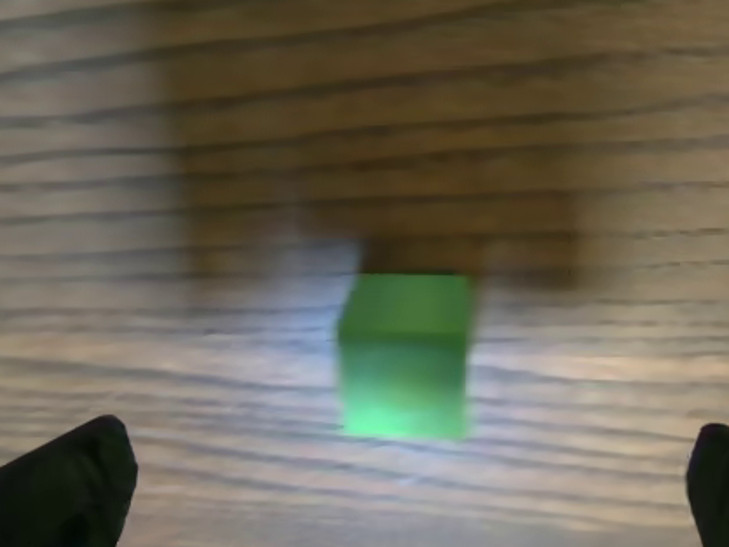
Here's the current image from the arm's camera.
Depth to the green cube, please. 0.112 m
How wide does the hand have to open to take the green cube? 0.025 m
